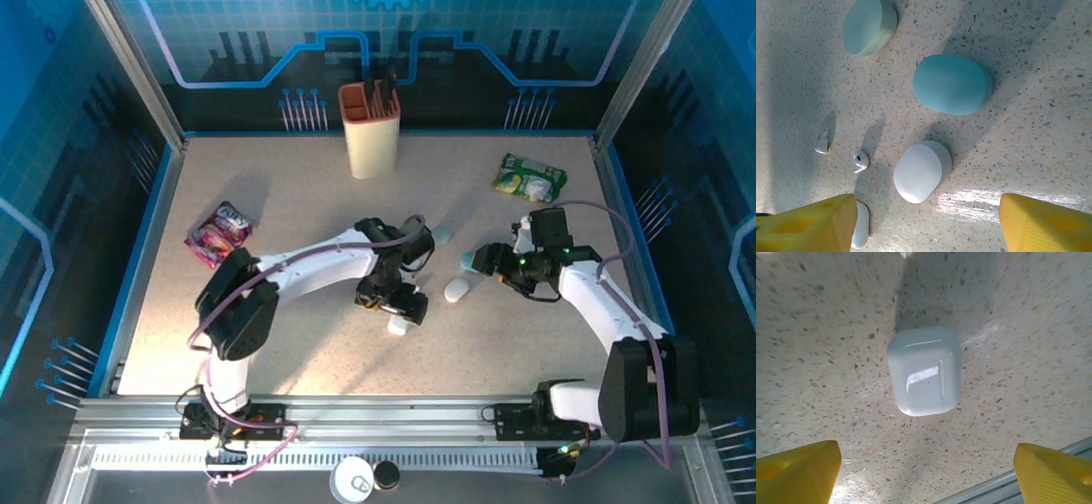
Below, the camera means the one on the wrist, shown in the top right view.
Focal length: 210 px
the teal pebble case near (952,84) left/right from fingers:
right: 0.018 m
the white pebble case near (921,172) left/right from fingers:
left: 0.004 m
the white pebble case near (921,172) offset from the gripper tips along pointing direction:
0.067 m
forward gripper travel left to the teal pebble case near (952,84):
0.074 m
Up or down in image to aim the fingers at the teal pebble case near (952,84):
up
